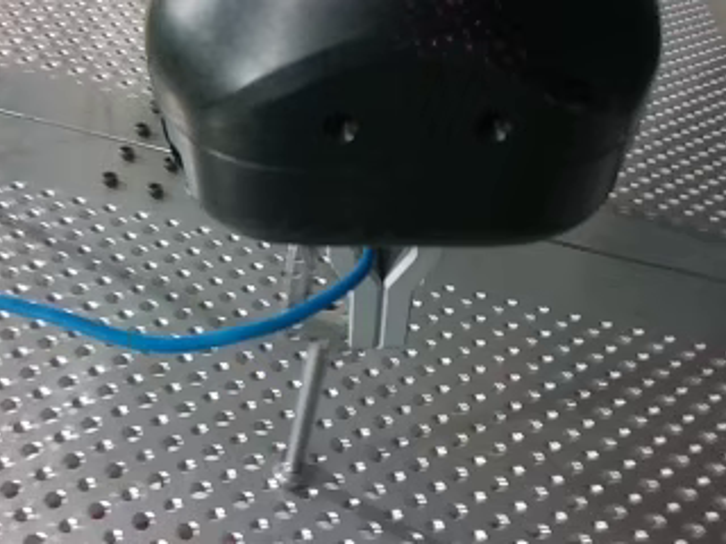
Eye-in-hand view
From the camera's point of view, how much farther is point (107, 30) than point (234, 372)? around 8.4 inches
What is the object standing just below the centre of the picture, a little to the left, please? It is a thin, grey metal rod or post.
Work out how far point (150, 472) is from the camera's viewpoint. around 12.4 inches
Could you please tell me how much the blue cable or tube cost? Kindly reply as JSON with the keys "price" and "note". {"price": null, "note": "The photo does not show what the blue cable or tube cost, so I can't tell."}
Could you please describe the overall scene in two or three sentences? A rounded, glossy black housing fills the upper middle of the view, with pale grey gripper-like fingers below it. A blue cable or tube curves in from the left towards the fingers, and a thin metal rod stands nearby. The surface beneath is grey metal covered with rows of small holes, with some plain strips between the perforated areas.
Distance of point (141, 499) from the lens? around 12.0 inches
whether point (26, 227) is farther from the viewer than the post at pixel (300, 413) yep
